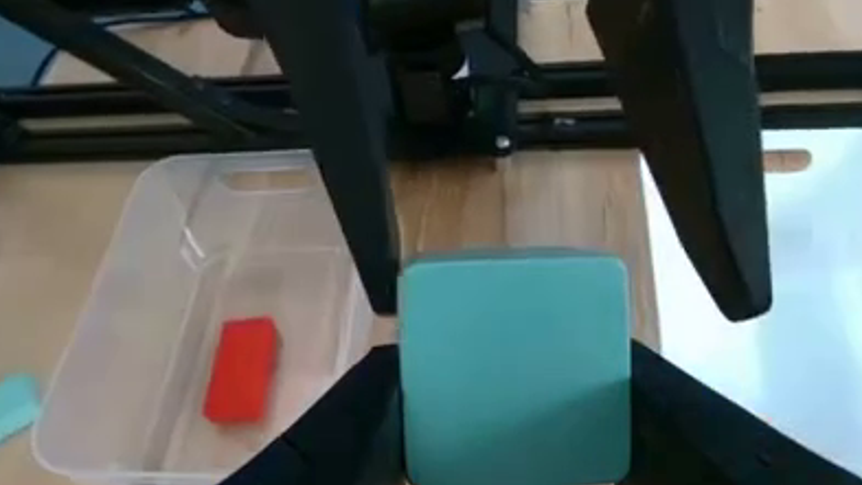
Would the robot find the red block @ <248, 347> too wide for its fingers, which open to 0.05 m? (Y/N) N
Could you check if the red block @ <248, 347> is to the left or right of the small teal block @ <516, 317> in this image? left
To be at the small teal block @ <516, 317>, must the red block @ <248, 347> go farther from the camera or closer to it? closer
